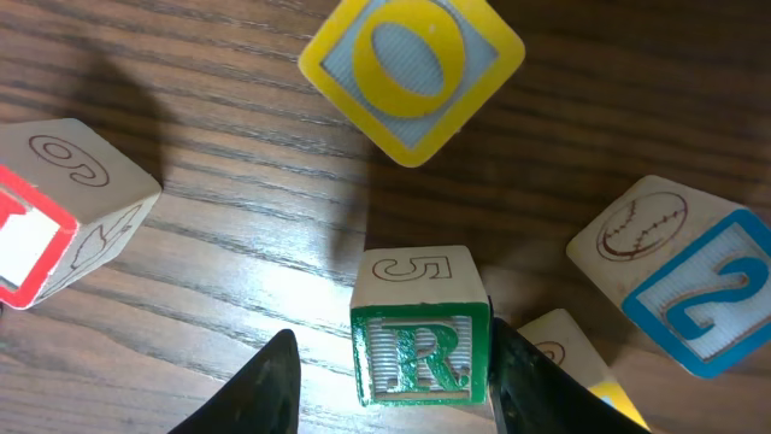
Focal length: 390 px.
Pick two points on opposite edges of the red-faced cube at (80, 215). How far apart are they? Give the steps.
Real span ≈ 4.0 cm
Endpoints: (80, 122), (80, 276)
Span in pixels = 276 − 122 = 154 px
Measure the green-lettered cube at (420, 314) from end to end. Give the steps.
Real span ≈ 3.8 cm
Endpoints: (419, 249), (422, 404)
Span in pixels = √((422 − 419)² + (404 − 249)²) = 155 px
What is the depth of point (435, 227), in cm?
10.9
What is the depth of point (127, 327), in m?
0.124
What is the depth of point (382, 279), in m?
0.094
